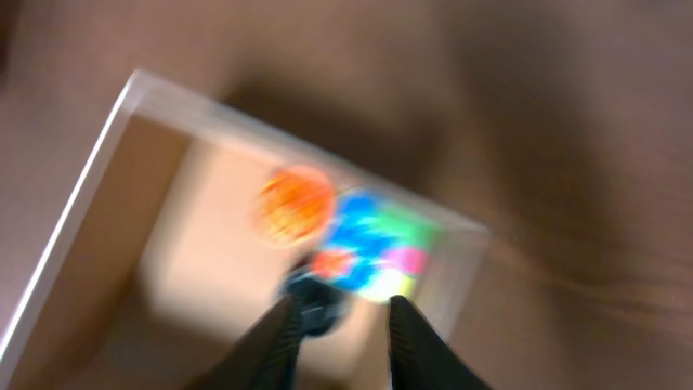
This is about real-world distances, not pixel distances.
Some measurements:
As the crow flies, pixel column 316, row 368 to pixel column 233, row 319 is 8 cm.
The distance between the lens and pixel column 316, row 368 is 27 cm.
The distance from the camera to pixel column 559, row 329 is 29 cm.
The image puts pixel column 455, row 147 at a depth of 29 cm.
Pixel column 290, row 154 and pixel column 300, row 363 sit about 16 cm from each other.
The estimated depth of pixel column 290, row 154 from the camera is 28 cm.
